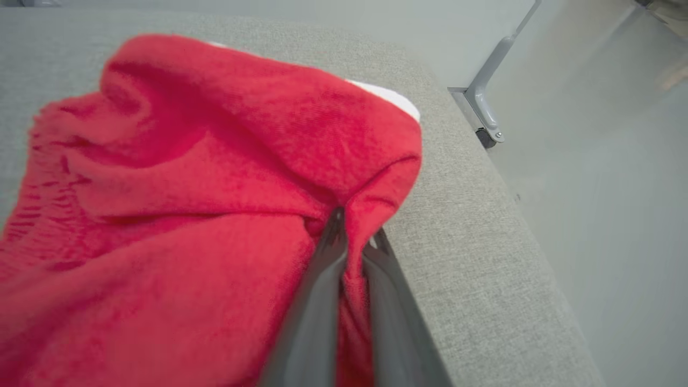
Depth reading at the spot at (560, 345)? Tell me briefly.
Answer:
I'd estimate 152 mm.
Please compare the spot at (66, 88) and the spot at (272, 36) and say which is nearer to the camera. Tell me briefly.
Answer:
I'd say the spot at (66, 88).
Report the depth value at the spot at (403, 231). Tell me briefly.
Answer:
167 mm, roughly.
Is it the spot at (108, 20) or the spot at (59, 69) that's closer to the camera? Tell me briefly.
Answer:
The closer one is the spot at (59, 69).
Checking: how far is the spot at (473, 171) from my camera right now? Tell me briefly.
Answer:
I'd estimate 210 mm.
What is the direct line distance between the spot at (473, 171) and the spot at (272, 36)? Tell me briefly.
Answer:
Somewhere around 224 mm.
